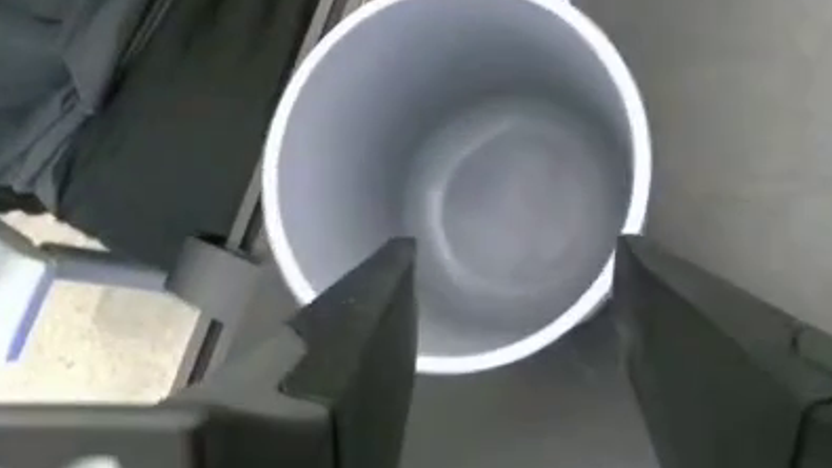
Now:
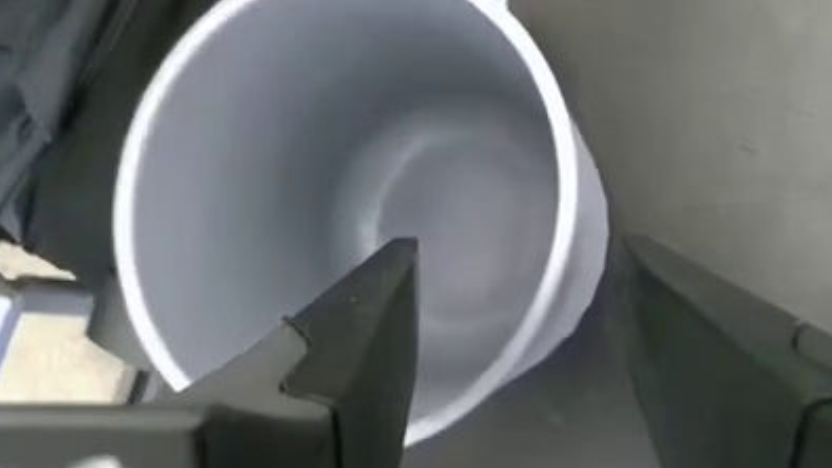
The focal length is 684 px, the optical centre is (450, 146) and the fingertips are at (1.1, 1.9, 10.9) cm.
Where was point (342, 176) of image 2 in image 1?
[412, 163]
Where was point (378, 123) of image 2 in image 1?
[450, 113]
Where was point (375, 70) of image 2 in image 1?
[459, 68]
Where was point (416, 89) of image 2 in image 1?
[487, 85]
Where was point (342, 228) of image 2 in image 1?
[411, 207]
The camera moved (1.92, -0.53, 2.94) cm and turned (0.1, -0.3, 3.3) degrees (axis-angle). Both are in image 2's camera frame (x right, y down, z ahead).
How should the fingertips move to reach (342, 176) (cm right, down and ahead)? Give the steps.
Match in image 1: (412, 163)
Lens distortion: small
Without the rotation = (412, 163) rotated by (-0.1, 0.3, -3.3) degrees = (417, 166)
Shift in x = 417 − 342 = 75 px
Pixels from centre = 417 − 450 = -33 px
Depth = (focal length × move right − pixels from centre × move ahead) ÷ shift = (684 × 1.92 − (-33) × 2.94) ÷ 75 = (1313.28 − (-97.02)) ÷ 75 = 1410.3 ÷ 75 = 18.8 cm
Right of the camera = (x − centre x) × depth ÷ focal length = (342 − 450) × 18.8 ÷ 684 = -3.0 cm
Down from the camera = (y − centre y) × depth ÷ focal length = (176 − 146) × 18.8 ÷ 684 = 0.8 cm
From the fingertips = (right, down, depth) − fingertips = (-3.0, 0.8, 18.8) − (1.1, 1.9, 10.9) = (-4.1, -1.1, 7.9) cm
Between the fingers? no
